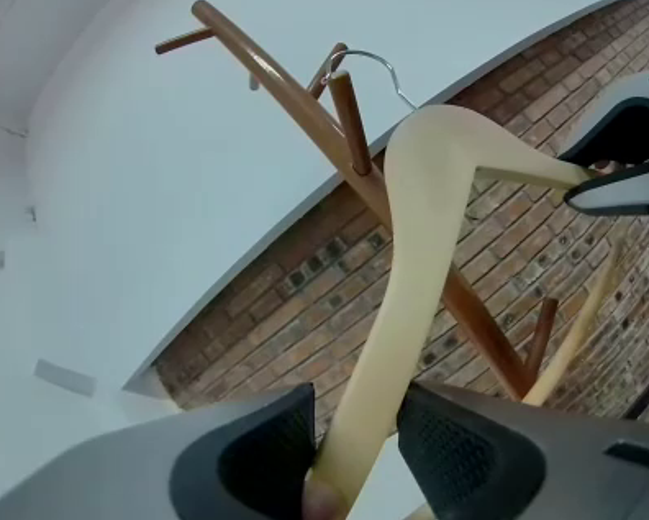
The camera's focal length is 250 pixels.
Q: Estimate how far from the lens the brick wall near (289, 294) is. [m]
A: 0.694 m
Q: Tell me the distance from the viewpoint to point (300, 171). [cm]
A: 54.0 cm
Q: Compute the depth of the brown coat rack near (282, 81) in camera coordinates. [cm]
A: 24.1 cm
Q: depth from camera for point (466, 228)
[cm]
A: 58.8 cm
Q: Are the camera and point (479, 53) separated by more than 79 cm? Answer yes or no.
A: no
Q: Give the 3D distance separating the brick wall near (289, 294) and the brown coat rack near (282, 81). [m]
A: 0.543 m
